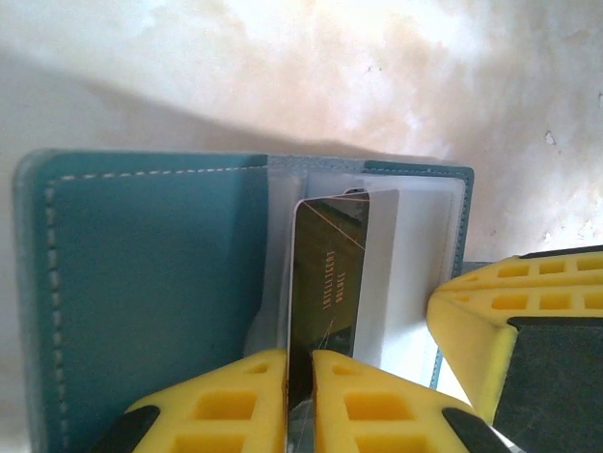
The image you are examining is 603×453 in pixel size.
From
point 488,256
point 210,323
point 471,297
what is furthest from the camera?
point 488,256

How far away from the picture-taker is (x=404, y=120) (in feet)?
0.433

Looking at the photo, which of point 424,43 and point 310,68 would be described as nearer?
point 310,68

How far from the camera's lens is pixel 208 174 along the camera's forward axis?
0.277 ft

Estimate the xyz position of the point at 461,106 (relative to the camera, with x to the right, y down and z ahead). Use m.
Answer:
(0.062, -0.046, 0.146)

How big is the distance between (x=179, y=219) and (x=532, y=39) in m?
0.166

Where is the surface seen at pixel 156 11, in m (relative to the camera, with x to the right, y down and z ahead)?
(-0.033, -0.049, 0.085)

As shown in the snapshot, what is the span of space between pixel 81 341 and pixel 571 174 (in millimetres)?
236

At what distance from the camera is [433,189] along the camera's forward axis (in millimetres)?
142

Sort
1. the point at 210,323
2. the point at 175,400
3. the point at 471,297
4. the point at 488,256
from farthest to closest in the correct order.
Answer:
1. the point at 488,256
2. the point at 471,297
3. the point at 210,323
4. the point at 175,400

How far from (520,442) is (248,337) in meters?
0.085

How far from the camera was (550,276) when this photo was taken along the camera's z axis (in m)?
0.123

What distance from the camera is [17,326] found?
0.274ft

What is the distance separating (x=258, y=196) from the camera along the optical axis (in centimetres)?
9.7

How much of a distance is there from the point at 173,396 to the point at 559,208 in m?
0.218

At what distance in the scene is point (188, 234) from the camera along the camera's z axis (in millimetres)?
81

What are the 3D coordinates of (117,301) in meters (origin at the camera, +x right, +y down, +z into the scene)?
(-0.035, 0.014, 0.071)

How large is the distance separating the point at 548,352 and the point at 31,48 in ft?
0.456

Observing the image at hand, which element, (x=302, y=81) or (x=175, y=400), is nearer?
(x=175, y=400)

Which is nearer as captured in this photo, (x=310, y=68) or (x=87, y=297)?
(x=87, y=297)

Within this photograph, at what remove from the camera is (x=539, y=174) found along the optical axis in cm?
18.8

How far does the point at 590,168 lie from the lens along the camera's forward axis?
0.216m

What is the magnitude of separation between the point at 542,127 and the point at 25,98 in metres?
0.201
